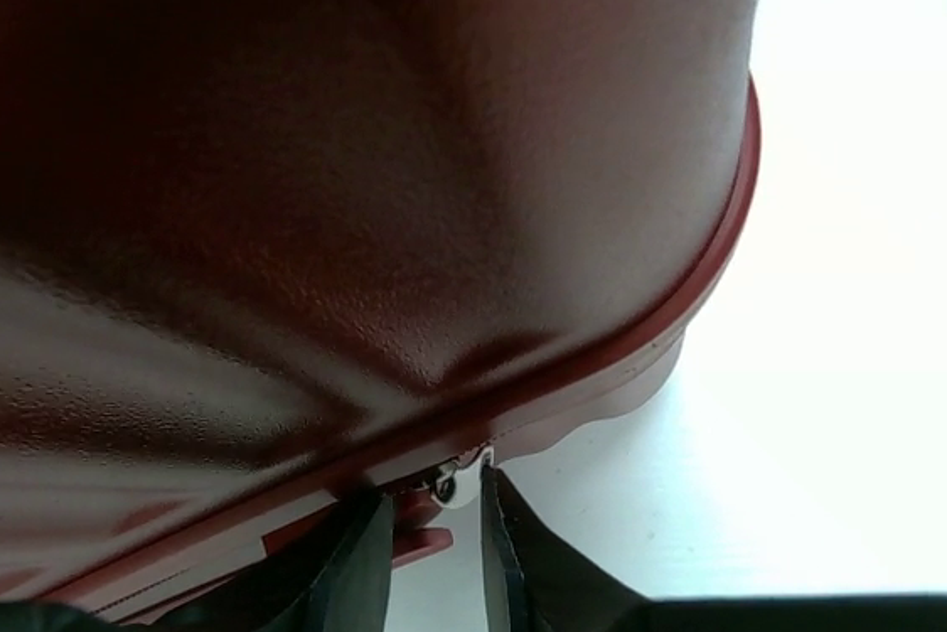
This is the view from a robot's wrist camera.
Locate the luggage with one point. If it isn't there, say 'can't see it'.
column 339, row 209
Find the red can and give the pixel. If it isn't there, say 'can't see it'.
can't see it
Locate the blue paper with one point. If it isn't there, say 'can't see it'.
can't see it
